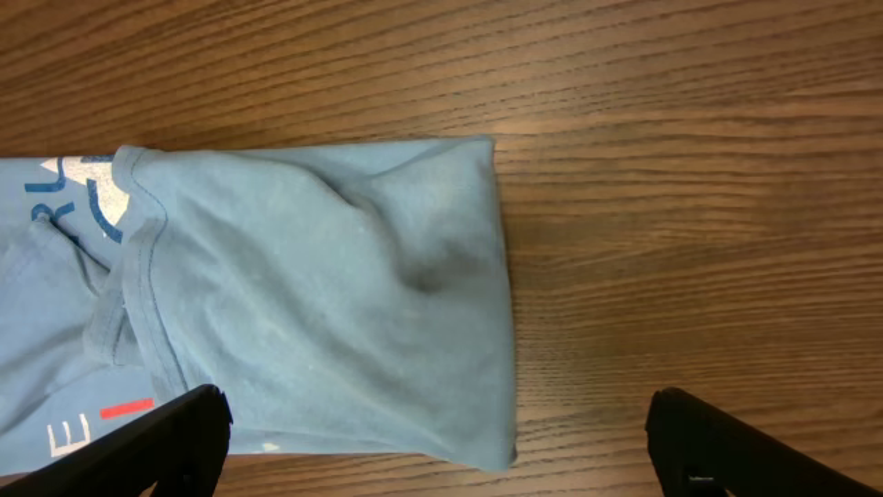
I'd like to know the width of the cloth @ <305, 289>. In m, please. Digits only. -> 0.258
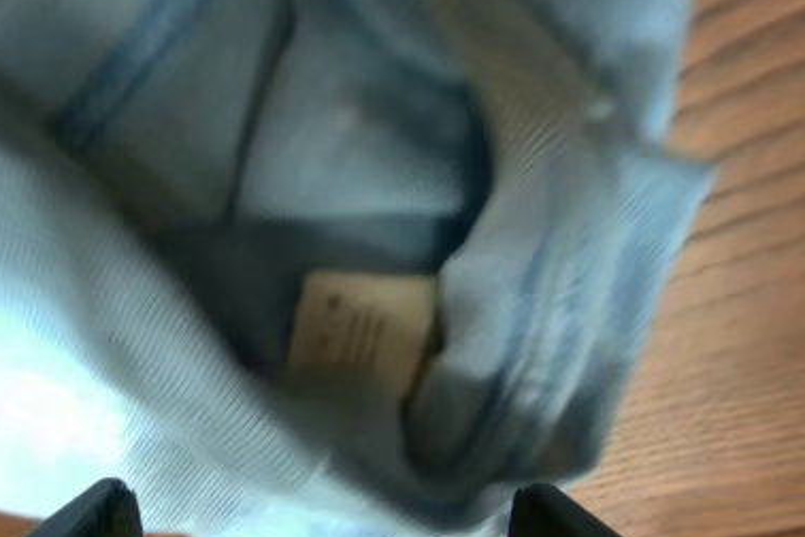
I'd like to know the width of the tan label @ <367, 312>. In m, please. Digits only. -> 0.031
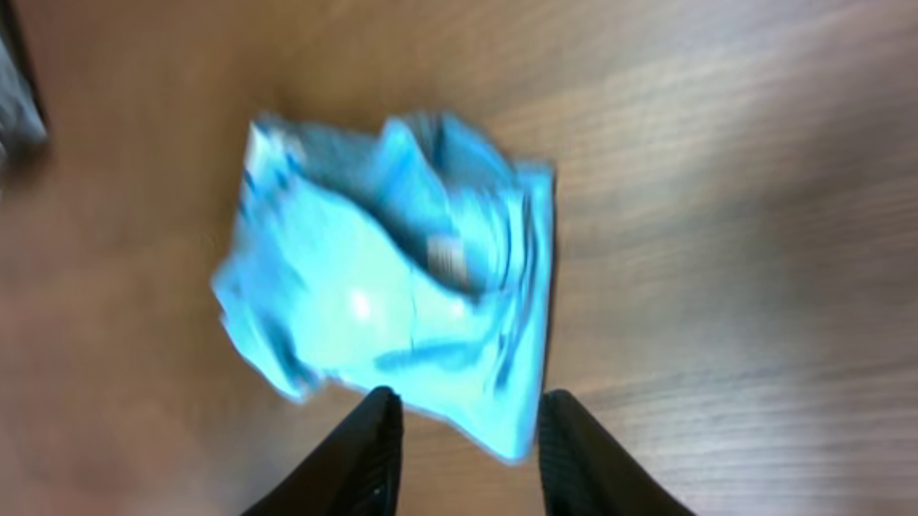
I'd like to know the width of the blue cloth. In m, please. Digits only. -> 0.206
